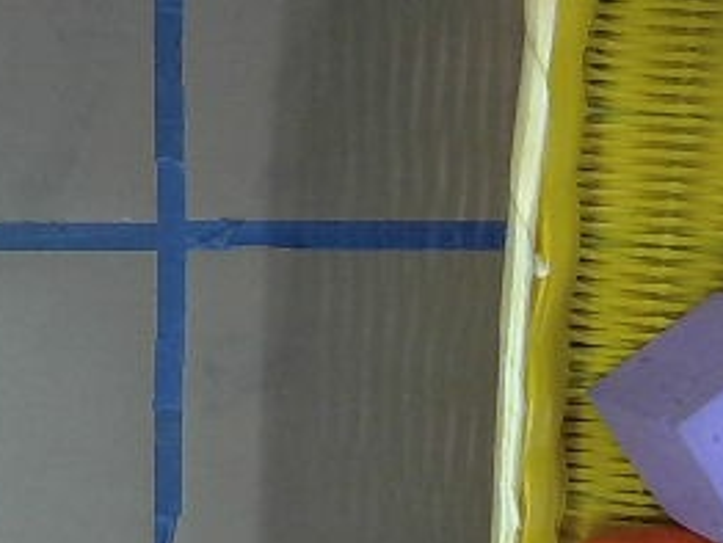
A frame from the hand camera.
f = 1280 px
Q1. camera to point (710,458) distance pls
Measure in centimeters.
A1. I'd say 39.7 cm.

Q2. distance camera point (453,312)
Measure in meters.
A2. I'd say 0.460 m.

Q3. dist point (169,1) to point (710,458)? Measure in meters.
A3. Somewhere around 0.226 m.

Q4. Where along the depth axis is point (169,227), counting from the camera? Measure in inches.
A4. I'd estimate 17.4 in.

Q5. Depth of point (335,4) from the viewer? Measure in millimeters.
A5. Around 442 mm.

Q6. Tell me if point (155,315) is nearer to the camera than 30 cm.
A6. nope

